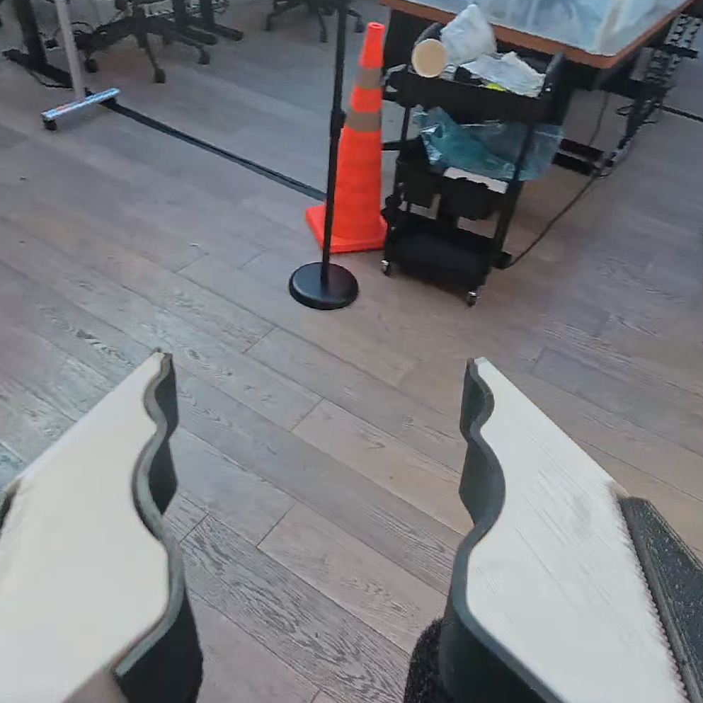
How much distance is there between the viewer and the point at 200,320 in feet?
6.107

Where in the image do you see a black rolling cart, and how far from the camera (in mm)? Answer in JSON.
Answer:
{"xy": [465, 152], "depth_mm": 1894}

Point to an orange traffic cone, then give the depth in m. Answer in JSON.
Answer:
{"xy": [359, 152], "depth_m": 2.072}

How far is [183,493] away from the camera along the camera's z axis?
1369 mm

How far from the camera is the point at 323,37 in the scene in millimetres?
4053

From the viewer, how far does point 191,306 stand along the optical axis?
6.268 feet

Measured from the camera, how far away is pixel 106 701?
0.190 ft

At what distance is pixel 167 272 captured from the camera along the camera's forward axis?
2.035m

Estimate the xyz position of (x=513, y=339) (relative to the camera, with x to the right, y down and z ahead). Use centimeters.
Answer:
(53.9, -1.6, 196.7)

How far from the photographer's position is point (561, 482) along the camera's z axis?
0.093m

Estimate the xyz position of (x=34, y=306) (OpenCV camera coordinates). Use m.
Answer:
(-1.029, -0.126, 1.828)

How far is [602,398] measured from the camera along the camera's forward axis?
70.55 inches

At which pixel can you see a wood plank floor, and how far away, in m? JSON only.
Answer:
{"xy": [61, 299], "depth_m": 1.868}
